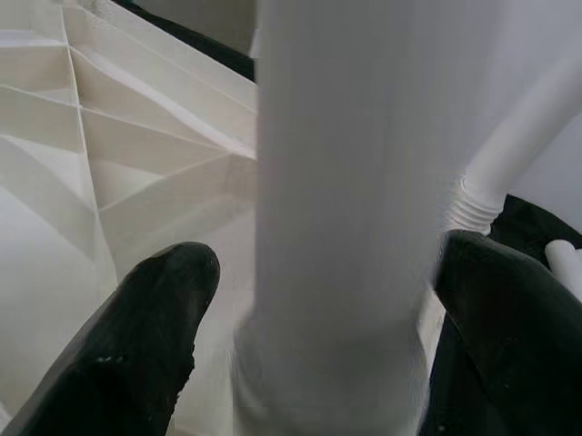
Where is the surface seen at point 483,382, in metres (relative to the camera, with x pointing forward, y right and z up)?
(0.074, 0.039, -0.035)

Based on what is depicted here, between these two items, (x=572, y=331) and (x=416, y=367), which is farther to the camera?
(x=416, y=367)

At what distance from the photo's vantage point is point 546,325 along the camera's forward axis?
0.206 ft

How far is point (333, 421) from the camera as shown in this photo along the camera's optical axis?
7.6 centimetres

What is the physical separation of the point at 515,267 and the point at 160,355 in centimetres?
7.1

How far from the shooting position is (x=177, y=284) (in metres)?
0.076

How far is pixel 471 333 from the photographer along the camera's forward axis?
0.077m

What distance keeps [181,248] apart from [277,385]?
39 mm

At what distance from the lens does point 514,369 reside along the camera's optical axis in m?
0.066

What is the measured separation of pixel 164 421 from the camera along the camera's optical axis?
69 mm

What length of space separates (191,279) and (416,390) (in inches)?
2.31

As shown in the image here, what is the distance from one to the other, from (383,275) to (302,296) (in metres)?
0.017

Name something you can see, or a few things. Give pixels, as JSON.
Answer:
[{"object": "leg", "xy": [346, 228]}]

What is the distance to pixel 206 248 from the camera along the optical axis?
9.3cm

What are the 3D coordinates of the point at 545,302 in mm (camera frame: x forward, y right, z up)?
(65, 45, -16)

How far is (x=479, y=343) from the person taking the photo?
7.5 centimetres
